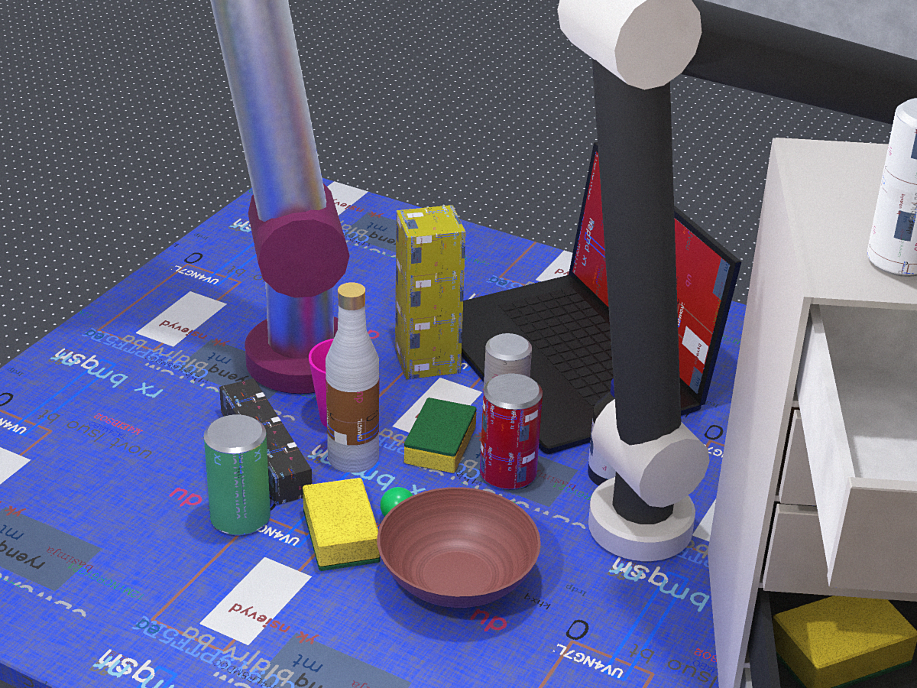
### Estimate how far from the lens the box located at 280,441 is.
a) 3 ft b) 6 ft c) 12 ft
b

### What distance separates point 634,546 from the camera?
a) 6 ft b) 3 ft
a

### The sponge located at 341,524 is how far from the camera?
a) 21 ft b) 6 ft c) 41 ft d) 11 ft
b

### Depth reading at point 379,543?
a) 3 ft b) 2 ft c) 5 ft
c

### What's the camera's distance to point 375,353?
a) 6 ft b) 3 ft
a

